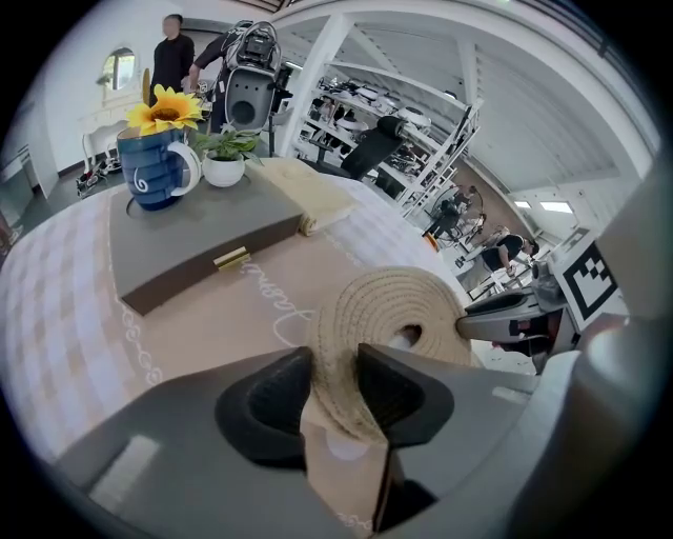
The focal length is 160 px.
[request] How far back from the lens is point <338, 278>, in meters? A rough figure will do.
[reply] 0.25 meters
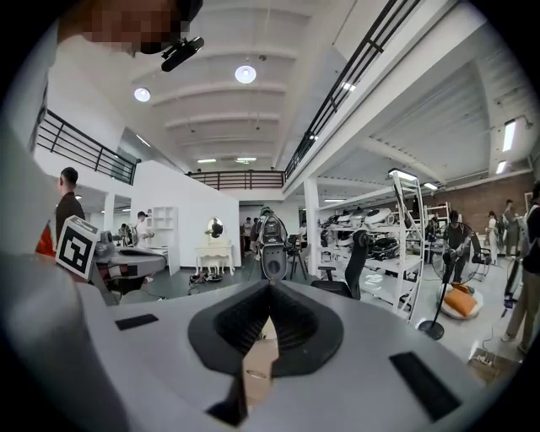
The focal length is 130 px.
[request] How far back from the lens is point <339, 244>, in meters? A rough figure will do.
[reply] 2.11 meters
